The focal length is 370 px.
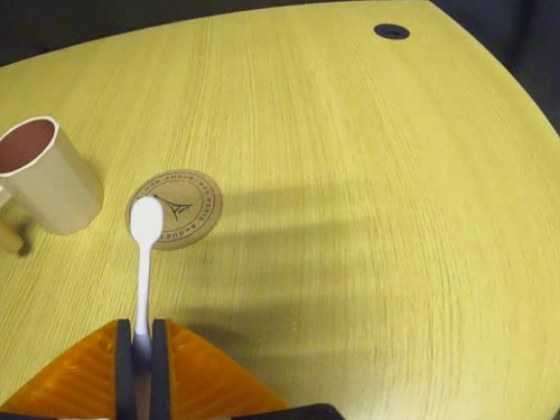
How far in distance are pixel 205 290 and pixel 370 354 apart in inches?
5.07

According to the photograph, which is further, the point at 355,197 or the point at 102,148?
the point at 102,148

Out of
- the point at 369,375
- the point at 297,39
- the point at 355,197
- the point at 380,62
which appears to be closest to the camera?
the point at 369,375

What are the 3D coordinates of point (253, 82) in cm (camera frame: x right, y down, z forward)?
(-2.3, -16.8, 40.4)

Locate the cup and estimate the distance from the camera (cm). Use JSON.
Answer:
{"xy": [40, 177], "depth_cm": 22.7}

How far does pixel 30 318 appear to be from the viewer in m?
0.234

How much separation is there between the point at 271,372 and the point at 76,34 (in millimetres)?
674

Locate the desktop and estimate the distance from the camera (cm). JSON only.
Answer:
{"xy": [327, 205], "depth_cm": 28.9}

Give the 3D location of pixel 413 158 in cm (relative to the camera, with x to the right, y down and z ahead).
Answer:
(12.5, -4.6, 30.9)

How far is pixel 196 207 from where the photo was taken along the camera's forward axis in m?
0.295

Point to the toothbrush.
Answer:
[143, 267]

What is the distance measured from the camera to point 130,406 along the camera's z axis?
0.082m

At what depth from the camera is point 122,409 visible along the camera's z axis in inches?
3.11

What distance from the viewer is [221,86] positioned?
40.4cm

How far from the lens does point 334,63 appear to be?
0.410m

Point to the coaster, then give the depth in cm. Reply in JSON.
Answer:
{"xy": [176, 207], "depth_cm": 29.7}

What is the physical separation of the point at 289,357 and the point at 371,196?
150 millimetres

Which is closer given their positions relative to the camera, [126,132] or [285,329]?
[285,329]

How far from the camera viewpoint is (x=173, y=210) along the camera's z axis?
0.968ft

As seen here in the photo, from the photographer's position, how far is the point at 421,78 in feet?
1.230

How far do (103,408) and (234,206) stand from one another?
22.9 centimetres
